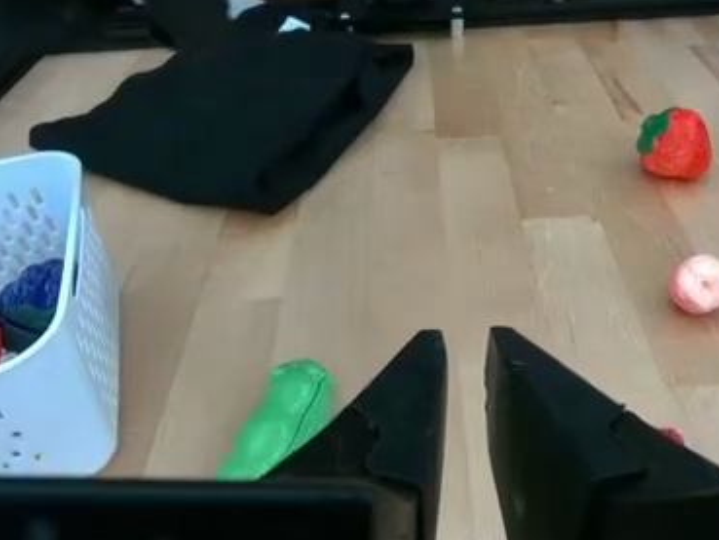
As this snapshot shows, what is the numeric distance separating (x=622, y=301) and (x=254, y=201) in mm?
228

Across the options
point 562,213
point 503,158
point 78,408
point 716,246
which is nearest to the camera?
point 78,408

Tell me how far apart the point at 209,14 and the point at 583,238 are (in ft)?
0.786

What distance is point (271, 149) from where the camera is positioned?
1.413 ft

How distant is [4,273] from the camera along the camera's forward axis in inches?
13.86

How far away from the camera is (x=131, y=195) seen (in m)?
0.443

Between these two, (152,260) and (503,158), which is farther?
(503,158)

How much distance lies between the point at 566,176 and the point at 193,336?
25.4 cm

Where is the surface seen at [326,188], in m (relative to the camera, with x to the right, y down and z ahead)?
(-0.021, -0.055, 0.427)

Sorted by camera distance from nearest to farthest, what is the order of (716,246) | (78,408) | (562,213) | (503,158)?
(78,408), (716,246), (562,213), (503,158)

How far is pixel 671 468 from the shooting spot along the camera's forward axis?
0.060m

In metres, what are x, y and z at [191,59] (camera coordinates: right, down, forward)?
(-0.146, -0.185, 0.559)

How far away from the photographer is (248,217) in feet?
1.349

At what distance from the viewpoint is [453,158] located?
44.0 cm

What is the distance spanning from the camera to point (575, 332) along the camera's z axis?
0.312 m

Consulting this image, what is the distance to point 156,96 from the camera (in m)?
0.516

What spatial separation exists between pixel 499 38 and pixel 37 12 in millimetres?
434

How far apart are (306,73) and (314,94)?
0.118 ft

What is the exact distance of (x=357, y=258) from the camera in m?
0.371

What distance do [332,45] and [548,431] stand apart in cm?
50.8

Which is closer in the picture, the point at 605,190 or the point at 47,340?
the point at 47,340

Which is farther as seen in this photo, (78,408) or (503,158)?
(503,158)

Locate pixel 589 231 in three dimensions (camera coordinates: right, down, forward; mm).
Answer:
(138, -23, 368)
